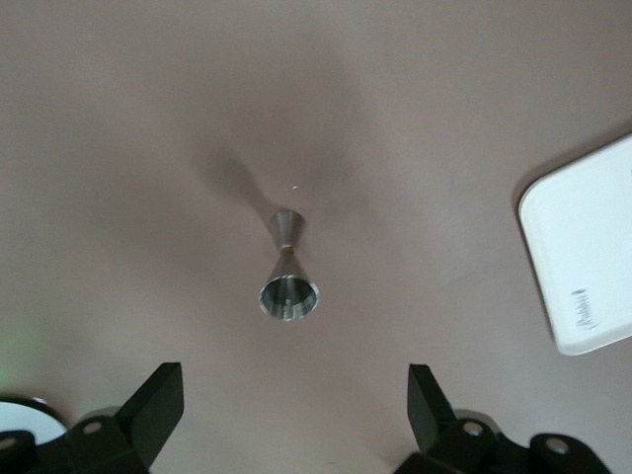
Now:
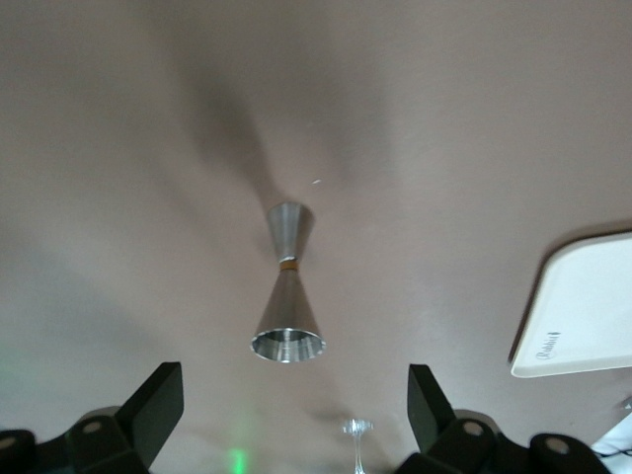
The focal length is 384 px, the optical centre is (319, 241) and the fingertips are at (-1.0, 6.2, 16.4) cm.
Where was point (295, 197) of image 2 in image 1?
[284, 204]
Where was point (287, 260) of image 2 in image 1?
[285, 247]
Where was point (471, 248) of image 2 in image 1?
[445, 215]
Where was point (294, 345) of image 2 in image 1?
[298, 307]
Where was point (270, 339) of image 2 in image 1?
[273, 302]
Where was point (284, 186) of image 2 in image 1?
[273, 197]
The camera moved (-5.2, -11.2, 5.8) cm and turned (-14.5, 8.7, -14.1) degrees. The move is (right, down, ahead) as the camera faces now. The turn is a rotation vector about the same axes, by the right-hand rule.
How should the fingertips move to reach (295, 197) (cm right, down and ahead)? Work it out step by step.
In image 1: (284, 204)
Lens distortion: small
With the camera's turn undone = (284, 204) rotated by (14.5, -8.7, 14.1) degrees = (244, 84)
Parallax in y = 84 - 197 = -113 px
Pixels from centre = 84 - 241 = -157 px
Depth = (focal length · move down - pixels from centre · move ahead) / parallax = (384 · (-11.2) - (-157) · 5.8) / (-113) = (-4300.8 - (-910.6)) / (-113) = -3390.2 / (-113) = 30.0 cm
Right of the camera = (x - centre x) · depth / focal length = (295 - 319) · 30.0 / 384 = -1.9 cm
Down from the camera = (y - centre y) · depth / focal length = (197 - 241) · 30.0 / 384 = -3.4 cm
From the fingertips = (right, down, depth) - fingertips = (-1.9, -3.4, 30.0) - (-1.0, 6.2, 16.4) = (-0.9, -9.6, 13.6) cm
Would the fingertips close on that exact spot? no
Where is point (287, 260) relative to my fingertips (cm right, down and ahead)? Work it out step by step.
In image 1: (285, 247)
Lens distortion: small
With the camera's turn undone = (285, 247) rotated by (14.5, -8.7, 14.1) degrees = (235, 131)
Parallax in y = 131 - 260 = -129 px
Pixels from centre = 131 - 241 = -110 px
Depth = (focal length · move down - pixels from centre · move ahead) / parallax = (384 · (-11.2) - (-110) · 5.8) / (-129) = (-4300.8 - (-638)) / (-129) = -3662.8 / (-129) = 28.4 cm
Right of the camera = (x - centre x) · depth / focal length = (287 - 319) · 28.4 / 384 = -2.4 cm
Down from the camera = (y - centre y) · depth / focal length = (260 - 241) · 28.4 / 384 = 1.4 cm
From the fingertips = (right, down, depth) - fingertips = (-2.4, 1.4, 28.4) - (-1.0, 6.2, 16.4) = (-1.4, -4.8, 12.0) cm
Would the fingertips close on that exact spot? no
